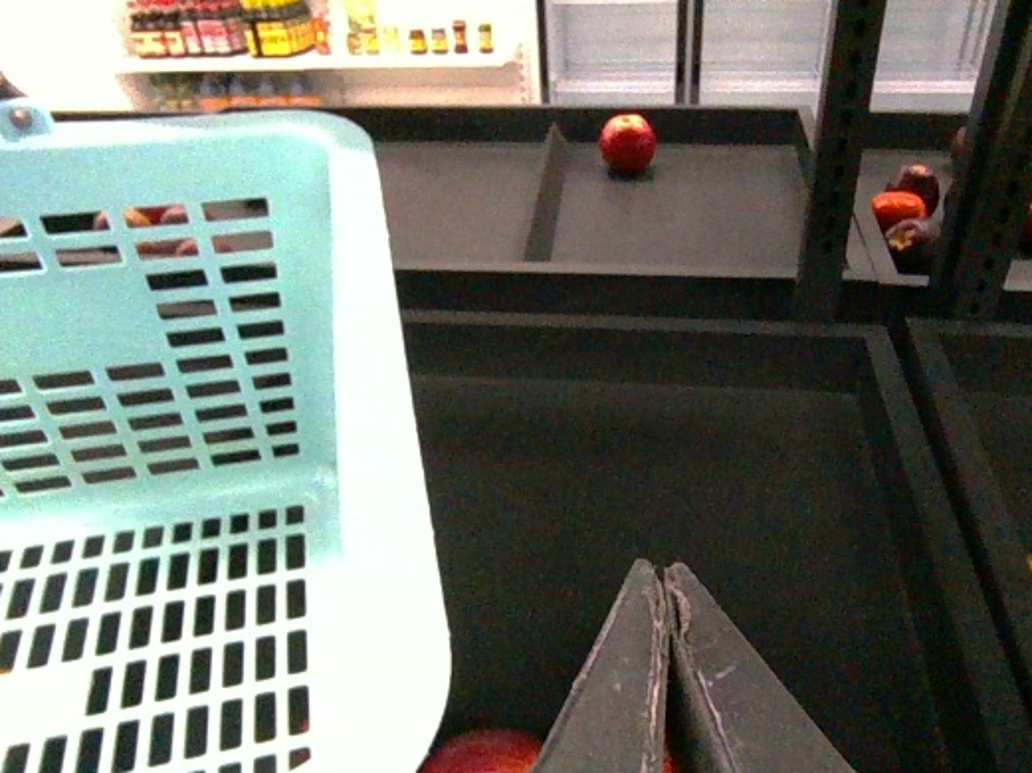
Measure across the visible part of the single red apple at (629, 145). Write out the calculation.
Actual span ≈ 10.0 cm
Opposite edges: (599, 145), (656, 145)
Span in pixels = 656 - 599 = 57 px
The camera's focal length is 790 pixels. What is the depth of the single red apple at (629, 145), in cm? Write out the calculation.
Distance from the camera = focal length × actual span / span in pixels = 790 × 10.0 / 57 = 138.6 cm
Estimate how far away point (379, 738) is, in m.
0.146
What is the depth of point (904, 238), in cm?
99.8
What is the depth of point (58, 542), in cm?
39.3
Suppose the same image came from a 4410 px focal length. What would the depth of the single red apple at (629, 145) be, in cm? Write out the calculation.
Distance from the camera = focal length × actual span / span in pixels = 4410 × 10.0 / 57 = 773.7 cm
